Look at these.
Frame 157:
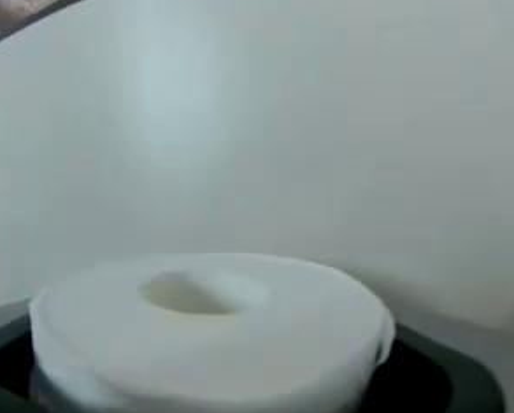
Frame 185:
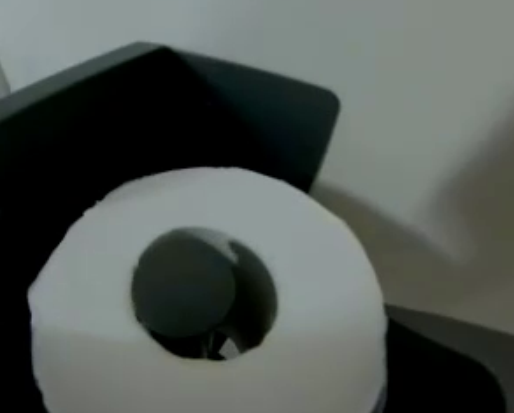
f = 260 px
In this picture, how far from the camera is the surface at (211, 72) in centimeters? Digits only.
10.9
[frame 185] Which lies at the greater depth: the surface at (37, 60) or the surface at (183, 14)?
surface at (37, 60)
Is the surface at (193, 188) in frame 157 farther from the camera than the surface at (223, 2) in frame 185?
yes
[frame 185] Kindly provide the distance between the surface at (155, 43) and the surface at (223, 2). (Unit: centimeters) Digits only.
4.6
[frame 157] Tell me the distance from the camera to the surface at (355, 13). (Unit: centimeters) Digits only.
10.4
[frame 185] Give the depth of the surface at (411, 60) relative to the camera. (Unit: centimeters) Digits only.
7.0
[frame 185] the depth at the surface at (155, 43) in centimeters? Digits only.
10.7
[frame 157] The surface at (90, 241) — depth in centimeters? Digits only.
17.8
